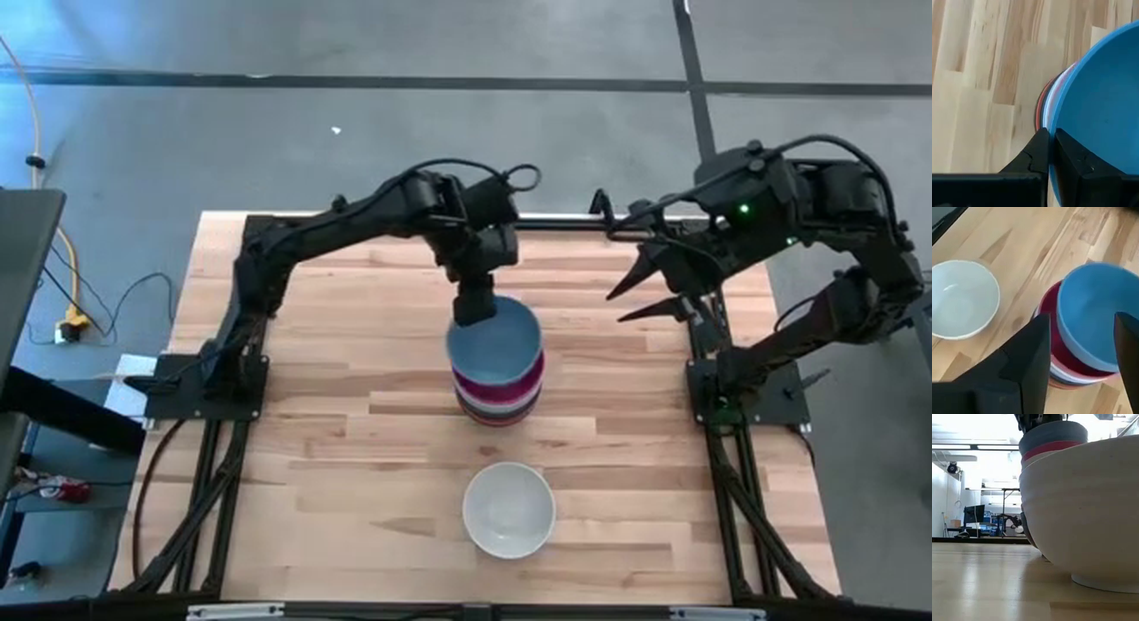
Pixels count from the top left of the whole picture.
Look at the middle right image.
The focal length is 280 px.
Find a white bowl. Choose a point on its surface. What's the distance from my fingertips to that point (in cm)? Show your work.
Where the fingertips would meet: pixel (1085, 323), depth ≈ 10.9 cm
White bowl: pixel (955, 300), depth ≈ 52.6 cm
Forward = object depth - fingertip depth = 52.6 - 10.9 = 41.7 cm
Right of the fingertips ≈ -20.5 cm
Down from the fingertips ≈ 2.8 cm
Distance = sqrt(forward^2 + right^2 + down^2) = sqrt(41.7^2 + (-20.5)^2 + 2.8^2) = 46.6 cm
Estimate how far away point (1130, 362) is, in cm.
8.7
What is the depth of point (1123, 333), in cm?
9.4
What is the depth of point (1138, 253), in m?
0.71
